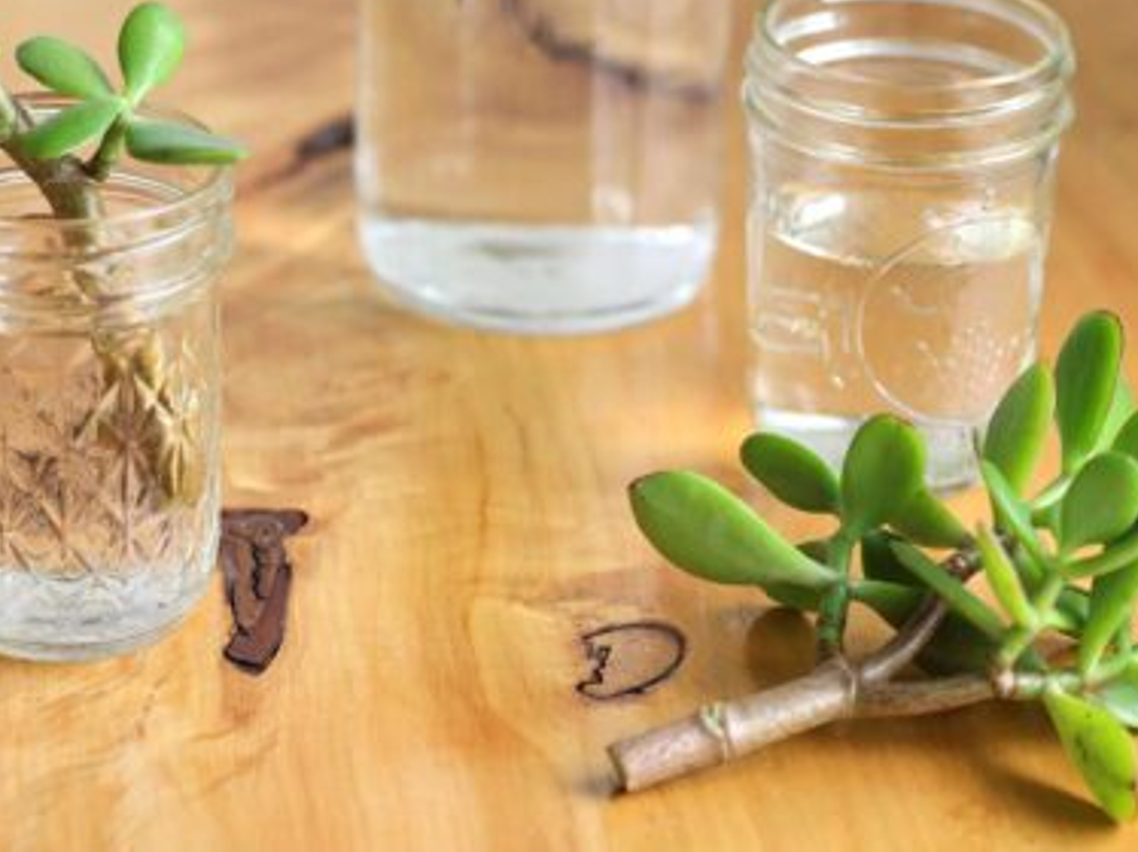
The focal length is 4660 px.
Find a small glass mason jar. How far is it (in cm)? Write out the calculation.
Position in the image: (59, 397)
Endpoints: (28, 98), (83, 658)
Apparent size = sqrt((83 - 28)^2 + (658 - 98)^2) = 563 px
True size ≈ 11.4 cm
Depth = focal length * true size / apparent size = 4660 * 11.4 / 563 = 94.4 cm
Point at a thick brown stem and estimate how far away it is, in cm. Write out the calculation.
Position in the image: (798, 707)
Endpoints: (613, 765), (990, 680)
Apparent size = sqrt((990 - 613)^2 + (765 - 680)^2) = 386 px
True size ≈ 7.6 cm
Depth = focal length * true size / apparent size = 4660 * 7.6 / 386 = 91.8 cm
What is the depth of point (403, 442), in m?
1.04
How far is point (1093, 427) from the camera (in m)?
0.93
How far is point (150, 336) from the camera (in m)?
0.94
